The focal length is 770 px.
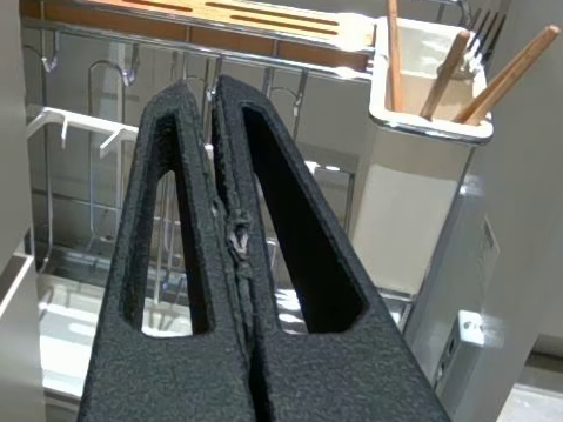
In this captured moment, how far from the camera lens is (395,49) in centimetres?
56.5

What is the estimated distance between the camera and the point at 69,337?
832 millimetres

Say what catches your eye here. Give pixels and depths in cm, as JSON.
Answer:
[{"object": "pull-out dish rack", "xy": [219, 29], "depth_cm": 60.2}]

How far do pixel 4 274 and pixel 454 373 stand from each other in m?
0.372

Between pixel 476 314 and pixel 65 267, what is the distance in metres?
0.479

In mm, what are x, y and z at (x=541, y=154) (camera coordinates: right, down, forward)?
(176, -40, 562)

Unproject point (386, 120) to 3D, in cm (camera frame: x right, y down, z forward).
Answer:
(6.6, -6.0, 51.6)

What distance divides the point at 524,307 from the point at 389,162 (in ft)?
0.449

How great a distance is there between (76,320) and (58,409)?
10.2 cm

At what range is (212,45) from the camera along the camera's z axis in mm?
616

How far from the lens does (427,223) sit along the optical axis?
22.54 inches

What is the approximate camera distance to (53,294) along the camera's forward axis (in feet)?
2.860

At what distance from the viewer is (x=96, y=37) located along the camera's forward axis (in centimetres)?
63.1

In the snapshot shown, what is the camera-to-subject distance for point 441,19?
0.808 meters

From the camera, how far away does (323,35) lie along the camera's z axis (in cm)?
60.6
